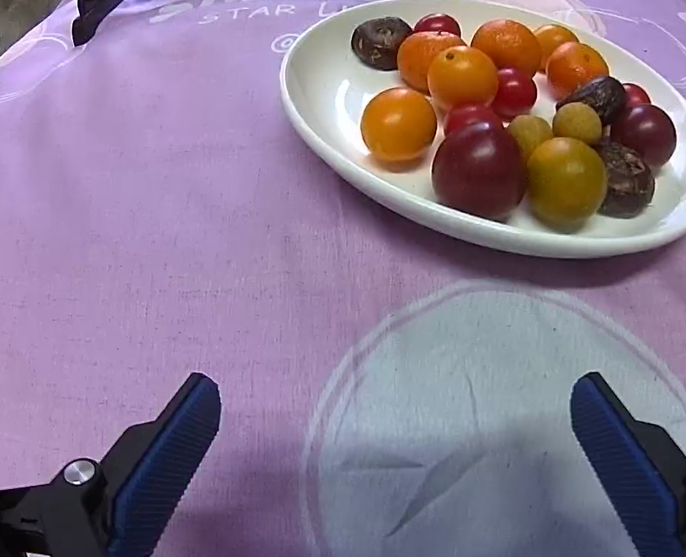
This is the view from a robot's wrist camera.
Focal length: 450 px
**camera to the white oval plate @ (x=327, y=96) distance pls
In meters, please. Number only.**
0.243

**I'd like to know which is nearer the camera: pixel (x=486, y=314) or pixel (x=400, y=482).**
pixel (x=400, y=482)

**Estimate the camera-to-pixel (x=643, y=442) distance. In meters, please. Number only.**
0.073

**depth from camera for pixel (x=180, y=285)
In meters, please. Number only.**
0.186

